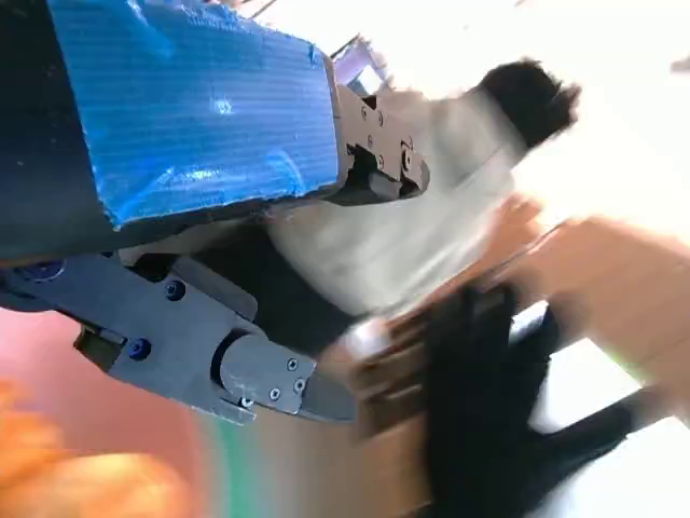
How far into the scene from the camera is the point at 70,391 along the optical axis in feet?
0.926

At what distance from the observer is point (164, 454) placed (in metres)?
0.287

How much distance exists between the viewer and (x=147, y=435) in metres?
0.287

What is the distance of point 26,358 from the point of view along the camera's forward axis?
0.268 meters

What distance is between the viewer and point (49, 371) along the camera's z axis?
0.276 meters

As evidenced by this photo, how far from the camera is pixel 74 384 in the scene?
283 millimetres

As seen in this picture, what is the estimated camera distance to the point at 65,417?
0.916 ft

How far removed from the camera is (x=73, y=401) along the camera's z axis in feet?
0.926

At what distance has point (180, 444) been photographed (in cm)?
29.3
